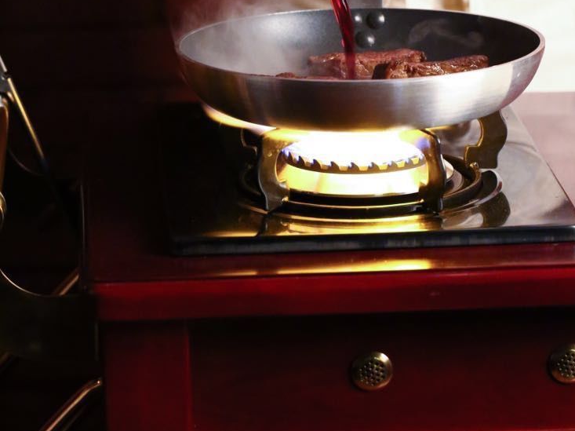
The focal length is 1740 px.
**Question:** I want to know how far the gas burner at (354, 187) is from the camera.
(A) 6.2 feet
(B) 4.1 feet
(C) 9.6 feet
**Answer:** B

